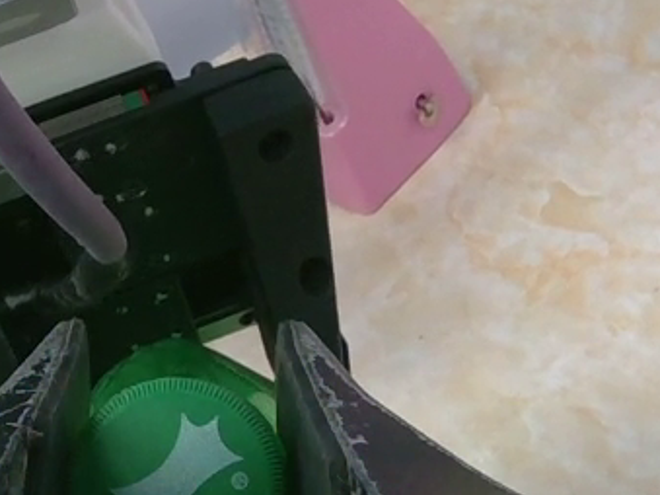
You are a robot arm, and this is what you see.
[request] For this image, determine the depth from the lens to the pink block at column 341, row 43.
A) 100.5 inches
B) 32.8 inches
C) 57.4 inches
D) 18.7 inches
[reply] D)
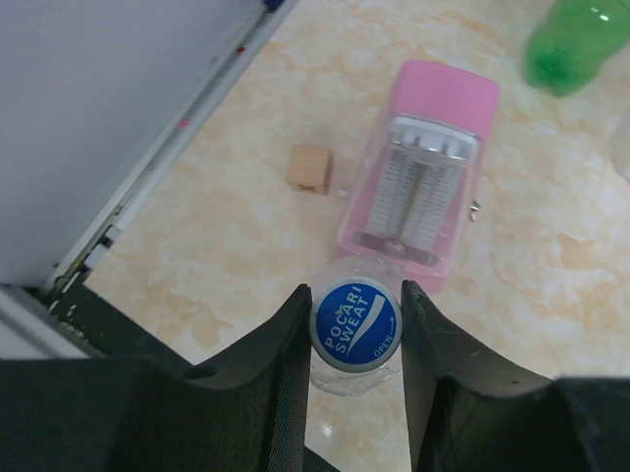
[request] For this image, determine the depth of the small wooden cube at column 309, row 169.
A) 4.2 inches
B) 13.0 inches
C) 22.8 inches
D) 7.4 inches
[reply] B)
